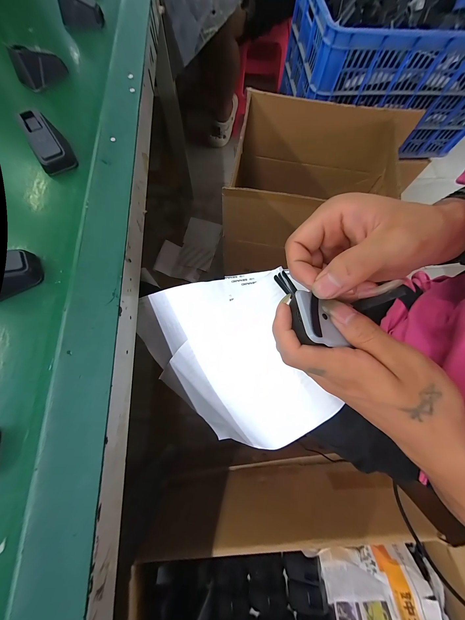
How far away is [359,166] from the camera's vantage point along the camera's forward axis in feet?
2.395

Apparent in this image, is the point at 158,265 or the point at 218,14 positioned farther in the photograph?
the point at 158,265

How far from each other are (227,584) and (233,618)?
0.159ft

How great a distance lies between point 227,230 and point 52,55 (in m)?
0.429

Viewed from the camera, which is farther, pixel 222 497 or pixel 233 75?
pixel 233 75

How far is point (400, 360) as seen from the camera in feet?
0.475

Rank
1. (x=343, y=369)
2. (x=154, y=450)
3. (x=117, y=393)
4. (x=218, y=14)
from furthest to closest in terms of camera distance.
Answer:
(x=154, y=450) > (x=218, y=14) > (x=117, y=393) > (x=343, y=369)

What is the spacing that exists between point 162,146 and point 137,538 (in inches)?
60.87

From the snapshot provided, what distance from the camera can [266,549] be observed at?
1.348 feet

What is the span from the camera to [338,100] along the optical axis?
595mm

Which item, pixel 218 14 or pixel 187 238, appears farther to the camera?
pixel 187 238

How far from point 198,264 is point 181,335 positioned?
0.821 meters

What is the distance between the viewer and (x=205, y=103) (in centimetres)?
117.7

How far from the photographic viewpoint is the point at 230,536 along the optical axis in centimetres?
43.6

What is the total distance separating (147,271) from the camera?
1012 millimetres

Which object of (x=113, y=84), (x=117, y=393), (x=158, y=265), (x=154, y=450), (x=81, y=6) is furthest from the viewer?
(x=158, y=265)

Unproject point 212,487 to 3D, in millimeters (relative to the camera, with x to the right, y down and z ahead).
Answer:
(-49, 447, 555)

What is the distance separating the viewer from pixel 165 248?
1048mm

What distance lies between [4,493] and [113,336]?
0.155 meters

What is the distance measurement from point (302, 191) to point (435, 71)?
1.331 ft

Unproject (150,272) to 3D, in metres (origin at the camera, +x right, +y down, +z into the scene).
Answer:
(-0.379, -0.175, 1.014)

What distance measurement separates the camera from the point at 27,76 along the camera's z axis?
1.105ft

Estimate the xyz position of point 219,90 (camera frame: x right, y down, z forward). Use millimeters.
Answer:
(-65, -1120, 1122)
